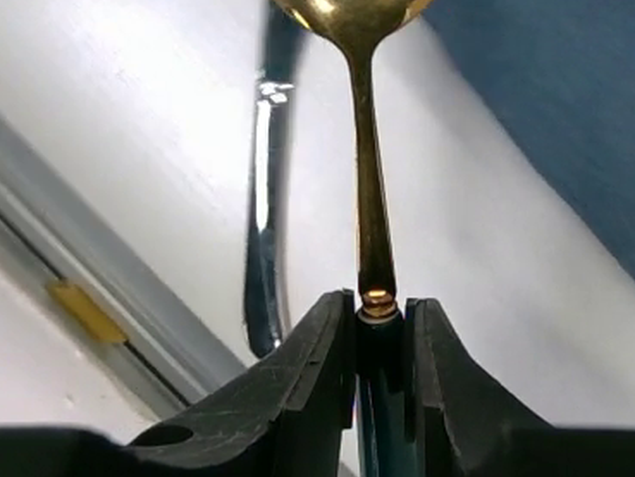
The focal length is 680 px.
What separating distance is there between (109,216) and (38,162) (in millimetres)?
36

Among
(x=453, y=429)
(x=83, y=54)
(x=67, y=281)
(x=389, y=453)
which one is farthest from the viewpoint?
(x=67, y=281)

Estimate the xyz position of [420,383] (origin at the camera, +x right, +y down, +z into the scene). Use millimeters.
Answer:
(15, 21, 96)

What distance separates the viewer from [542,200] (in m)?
0.25

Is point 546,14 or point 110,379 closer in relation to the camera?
point 546,14

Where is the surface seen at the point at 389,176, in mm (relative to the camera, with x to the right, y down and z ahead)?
(28, -24, 260)

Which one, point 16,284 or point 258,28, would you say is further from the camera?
point 16,284

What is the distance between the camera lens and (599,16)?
220 mm

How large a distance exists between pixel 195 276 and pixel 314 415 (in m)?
0.21

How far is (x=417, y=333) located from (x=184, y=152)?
183 millimetres

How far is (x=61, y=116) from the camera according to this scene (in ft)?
0.94

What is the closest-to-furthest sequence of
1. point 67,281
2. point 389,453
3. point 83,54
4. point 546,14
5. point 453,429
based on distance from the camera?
point 453,429
point 389,453
point 546,14
point 83,54
point 67,281

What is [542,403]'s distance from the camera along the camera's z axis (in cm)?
27.0

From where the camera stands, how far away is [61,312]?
31.5 cm

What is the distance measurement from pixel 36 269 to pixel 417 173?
0.17 meters

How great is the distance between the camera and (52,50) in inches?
11.06

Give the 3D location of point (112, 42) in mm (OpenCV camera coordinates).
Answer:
(-79, -77, 274)

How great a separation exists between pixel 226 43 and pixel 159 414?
163 mm

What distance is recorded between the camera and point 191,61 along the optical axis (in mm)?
268

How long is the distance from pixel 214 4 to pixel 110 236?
0.11 metres

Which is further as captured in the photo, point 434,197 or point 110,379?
point 110,379

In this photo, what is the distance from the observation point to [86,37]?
27.6 centimetres

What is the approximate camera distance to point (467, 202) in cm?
25.5
